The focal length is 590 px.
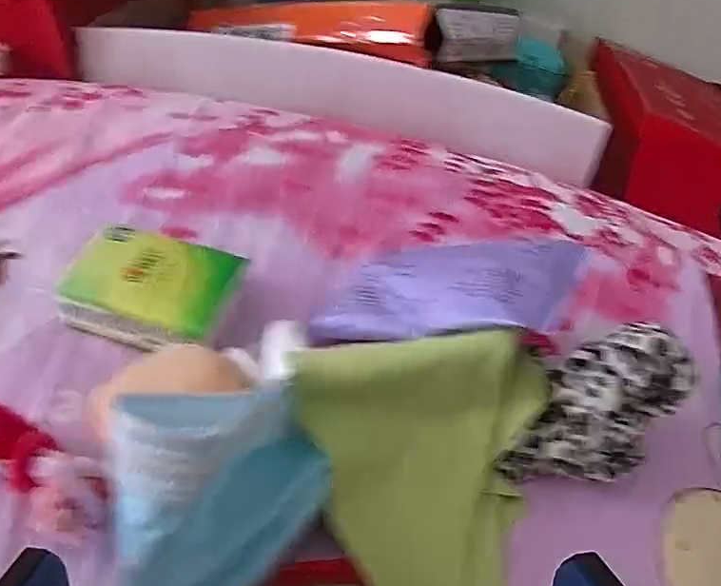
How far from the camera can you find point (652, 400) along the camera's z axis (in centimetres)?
16.9

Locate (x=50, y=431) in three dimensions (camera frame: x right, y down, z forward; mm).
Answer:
(-104, 44, 174)

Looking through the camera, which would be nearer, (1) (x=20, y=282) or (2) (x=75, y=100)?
(1) (x=20, y=282)

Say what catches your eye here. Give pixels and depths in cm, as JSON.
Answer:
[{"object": "orange box", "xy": [313, 22], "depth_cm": 40.5}, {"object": "peach round sponge", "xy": [182, 374], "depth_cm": 18.3}, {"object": "green tissue pack", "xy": [148, 283], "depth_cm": 20.6}, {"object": "purple flat packet", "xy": [446, 288], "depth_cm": 19.0}, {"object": "light blue pleated face mask", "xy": [201, 531], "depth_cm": 11.4}, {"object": "lime green cloth", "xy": [408, 502], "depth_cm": 16.3}]

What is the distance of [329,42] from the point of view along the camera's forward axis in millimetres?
393

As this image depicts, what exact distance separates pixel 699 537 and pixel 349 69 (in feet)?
1.126

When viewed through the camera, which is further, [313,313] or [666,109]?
[666,109]

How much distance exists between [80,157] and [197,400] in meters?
0.250

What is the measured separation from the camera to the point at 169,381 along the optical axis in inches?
7.09

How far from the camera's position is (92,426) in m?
0.179

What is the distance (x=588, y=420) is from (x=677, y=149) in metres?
0.341

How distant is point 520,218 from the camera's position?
317mm

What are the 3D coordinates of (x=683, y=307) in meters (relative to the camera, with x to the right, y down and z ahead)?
(0.178, 0.002, 0.288)

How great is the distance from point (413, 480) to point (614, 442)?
6.5cm

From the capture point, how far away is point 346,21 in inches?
15.31

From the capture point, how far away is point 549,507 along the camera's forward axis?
18.5 cm

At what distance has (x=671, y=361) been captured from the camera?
0.543 feet

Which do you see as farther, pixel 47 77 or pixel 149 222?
pixel 47 77
